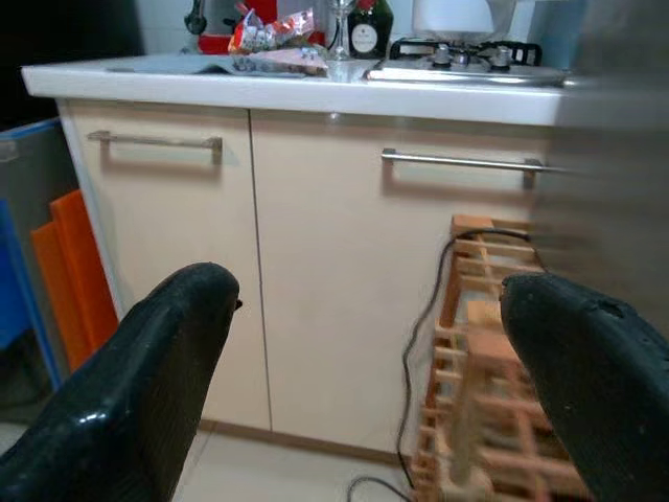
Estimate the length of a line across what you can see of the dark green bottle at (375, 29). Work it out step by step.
Actual span ~ 9.2 cm
Endpoints: (348, 29), (391, 29)
Apparent span = 391 - 348 = 43 px
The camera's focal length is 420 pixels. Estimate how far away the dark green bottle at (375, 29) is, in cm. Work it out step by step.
Depth = focal length * actual span / apparent span = 420 * 9.2 / 43 = 89.9 cm
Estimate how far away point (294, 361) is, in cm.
77.4
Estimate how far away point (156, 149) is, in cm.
63.0
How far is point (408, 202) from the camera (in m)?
0.580
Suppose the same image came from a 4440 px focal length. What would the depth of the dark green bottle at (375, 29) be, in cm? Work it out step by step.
Depth = focal length * actual span / apparent span = 4440 * 9.2 / 43 = 950.0 cm
